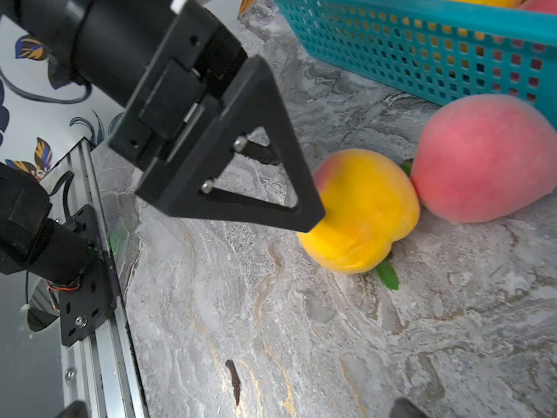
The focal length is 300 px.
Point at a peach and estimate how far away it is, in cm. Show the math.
Location: (489, 155)
Endpoints: (462, 98), (508, 214)
Span in pixels = sqrt((508 - 462)**2 + (214 - 98)**2) = 125 px
Physical span ~ 7.1 cm
Distance = focal length * physical span / span in pixels = 300 * 7.1 / 125 = 17.0 cm
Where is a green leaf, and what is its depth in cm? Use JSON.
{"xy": [387, 274], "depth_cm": 22.7}
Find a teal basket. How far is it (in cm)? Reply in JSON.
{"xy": [441, 49], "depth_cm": 21.4}
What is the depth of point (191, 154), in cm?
12.2
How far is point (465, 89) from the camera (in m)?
0.232
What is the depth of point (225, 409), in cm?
23.8
